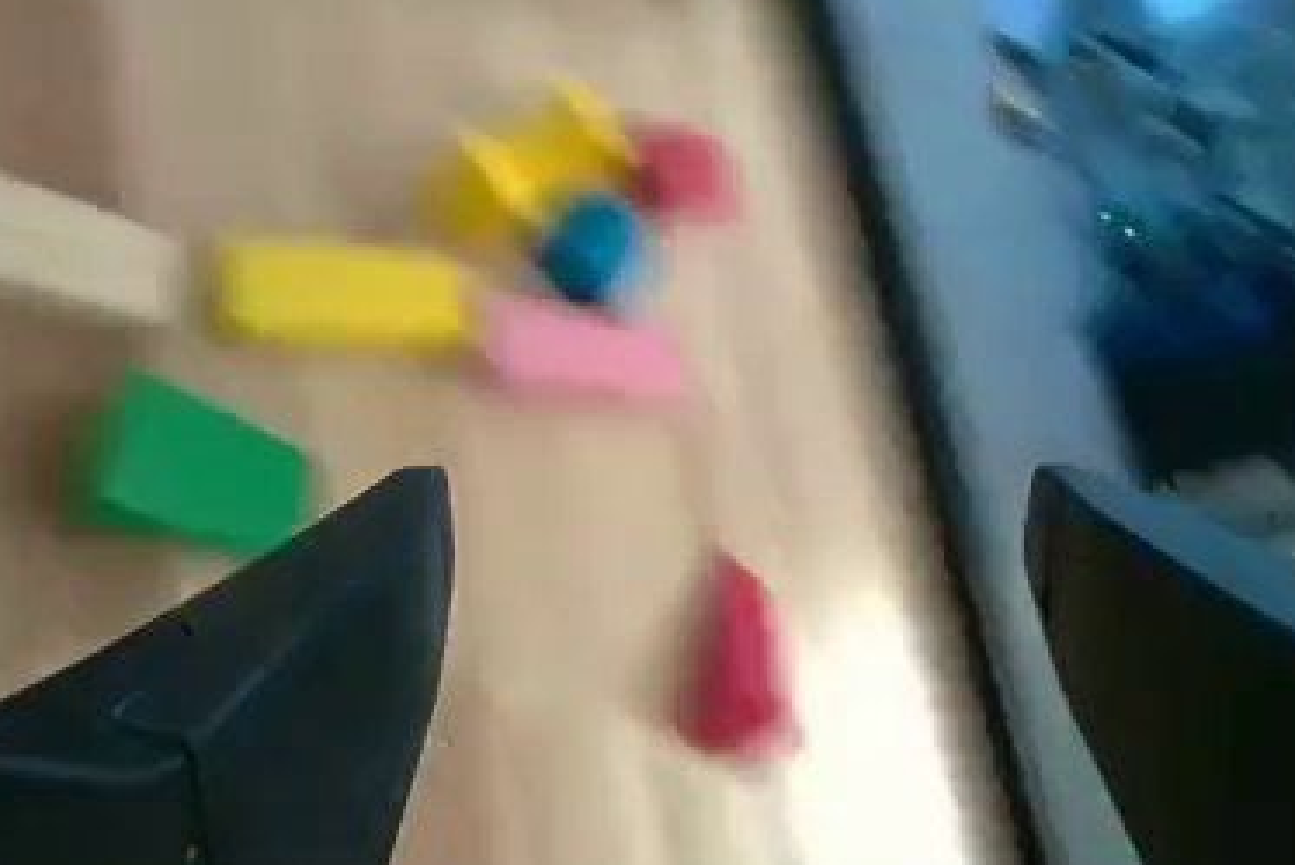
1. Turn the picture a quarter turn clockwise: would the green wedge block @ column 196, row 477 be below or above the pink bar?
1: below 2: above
2
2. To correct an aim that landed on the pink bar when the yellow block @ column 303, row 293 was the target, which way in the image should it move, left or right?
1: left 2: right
1
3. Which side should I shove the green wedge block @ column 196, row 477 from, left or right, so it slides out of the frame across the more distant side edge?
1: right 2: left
2
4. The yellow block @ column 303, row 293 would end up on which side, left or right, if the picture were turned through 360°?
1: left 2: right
1
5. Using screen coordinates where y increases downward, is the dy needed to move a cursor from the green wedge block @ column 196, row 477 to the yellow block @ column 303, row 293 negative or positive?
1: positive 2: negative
2
